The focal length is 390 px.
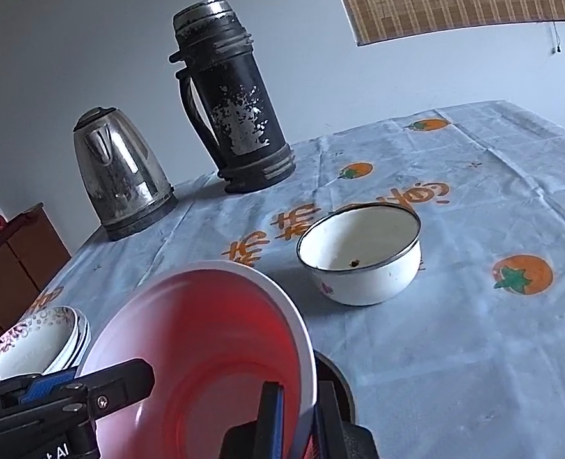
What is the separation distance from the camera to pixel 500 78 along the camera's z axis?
1.633 meters

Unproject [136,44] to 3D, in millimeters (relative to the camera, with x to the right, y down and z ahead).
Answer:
(-744, -982, 1778)

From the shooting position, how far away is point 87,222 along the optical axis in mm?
2347

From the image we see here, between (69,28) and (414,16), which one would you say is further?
(69,28)

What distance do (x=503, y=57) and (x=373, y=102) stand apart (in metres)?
0.717

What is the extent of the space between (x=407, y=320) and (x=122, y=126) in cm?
62.2

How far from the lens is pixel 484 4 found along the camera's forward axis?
1500 mm

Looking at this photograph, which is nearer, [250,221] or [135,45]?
[250,221]

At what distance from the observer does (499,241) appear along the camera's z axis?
12.83 inches

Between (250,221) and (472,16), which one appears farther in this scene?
(472,16)

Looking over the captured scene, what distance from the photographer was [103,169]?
0.670 m

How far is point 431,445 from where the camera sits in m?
0.184

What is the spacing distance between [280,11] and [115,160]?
1.363m

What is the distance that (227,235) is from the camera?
0.533 m

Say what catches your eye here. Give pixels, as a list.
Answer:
- dark metal dish (339, 382)

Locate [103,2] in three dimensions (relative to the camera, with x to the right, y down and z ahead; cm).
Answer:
(-93.1, -123.7, 167.3)

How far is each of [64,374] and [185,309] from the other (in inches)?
2.55

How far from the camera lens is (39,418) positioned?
0.297ft
